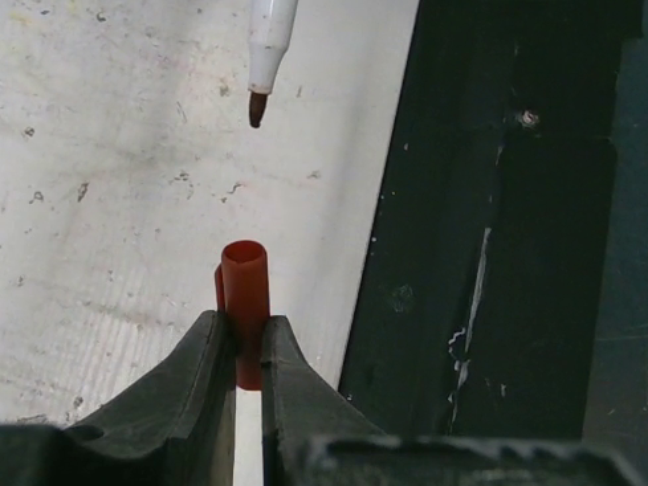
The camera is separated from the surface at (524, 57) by 35.7cm.
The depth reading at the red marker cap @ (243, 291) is 13.2cm.
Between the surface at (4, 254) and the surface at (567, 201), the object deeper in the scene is the surface at (567, 201).
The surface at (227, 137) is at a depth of 31.7cm.
